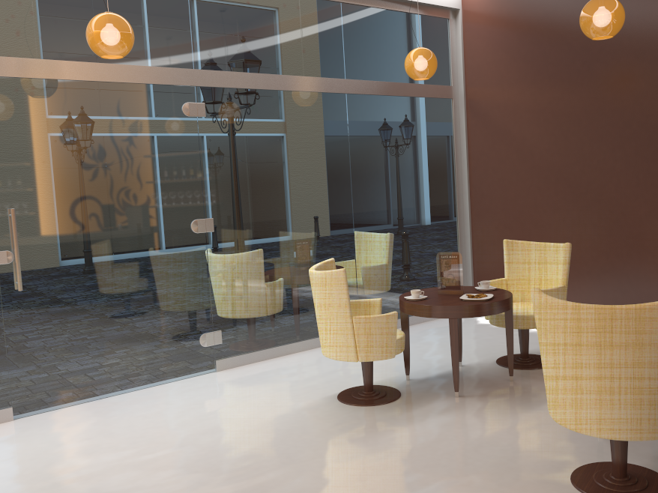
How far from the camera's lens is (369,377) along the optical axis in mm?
4947

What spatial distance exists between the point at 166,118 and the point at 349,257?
2295 millimetres

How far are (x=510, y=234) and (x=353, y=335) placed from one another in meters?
3.30

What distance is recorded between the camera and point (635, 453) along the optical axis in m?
3.67

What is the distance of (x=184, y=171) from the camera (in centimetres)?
569

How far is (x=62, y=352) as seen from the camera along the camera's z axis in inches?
203

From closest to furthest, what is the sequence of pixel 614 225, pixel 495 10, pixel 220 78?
pixel 220 78, pixel 614 225, pixel 495 10

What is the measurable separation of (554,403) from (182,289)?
343cm

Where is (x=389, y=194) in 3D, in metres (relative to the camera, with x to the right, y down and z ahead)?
(0.64, -0.56, 7.06)

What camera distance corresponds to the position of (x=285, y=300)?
6.34m

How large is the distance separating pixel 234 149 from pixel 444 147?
8.80ft

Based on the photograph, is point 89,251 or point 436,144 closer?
point 89,251

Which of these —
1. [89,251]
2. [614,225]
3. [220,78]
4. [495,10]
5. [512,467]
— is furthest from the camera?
[495,10]

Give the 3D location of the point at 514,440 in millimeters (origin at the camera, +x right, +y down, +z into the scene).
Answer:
(1114, 1163, 3979)

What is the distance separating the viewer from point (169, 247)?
18.5 ft

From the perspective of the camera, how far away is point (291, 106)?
6.29 meters

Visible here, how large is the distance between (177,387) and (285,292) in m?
1.37

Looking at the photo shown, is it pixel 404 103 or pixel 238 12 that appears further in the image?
pixel 404 103

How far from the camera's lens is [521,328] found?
5.31 meters

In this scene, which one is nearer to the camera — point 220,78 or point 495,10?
point 220,78

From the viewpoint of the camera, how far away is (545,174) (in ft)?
22.3

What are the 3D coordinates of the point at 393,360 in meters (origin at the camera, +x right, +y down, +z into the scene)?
(0.58, 1.02, 5.92)

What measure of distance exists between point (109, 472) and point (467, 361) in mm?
3084
